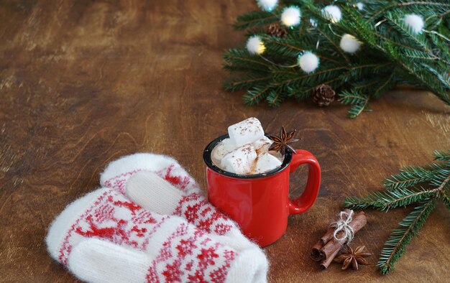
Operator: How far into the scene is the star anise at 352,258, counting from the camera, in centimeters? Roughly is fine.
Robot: Approx. 86 cm.
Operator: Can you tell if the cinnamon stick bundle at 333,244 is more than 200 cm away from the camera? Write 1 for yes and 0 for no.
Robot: 0
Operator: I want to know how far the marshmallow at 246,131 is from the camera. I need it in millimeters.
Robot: Approx. 873 mm.
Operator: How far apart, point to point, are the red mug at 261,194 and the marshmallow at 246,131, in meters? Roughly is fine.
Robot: Approx. 0.07 m.
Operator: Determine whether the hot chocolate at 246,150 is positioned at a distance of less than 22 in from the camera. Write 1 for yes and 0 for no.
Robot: 0
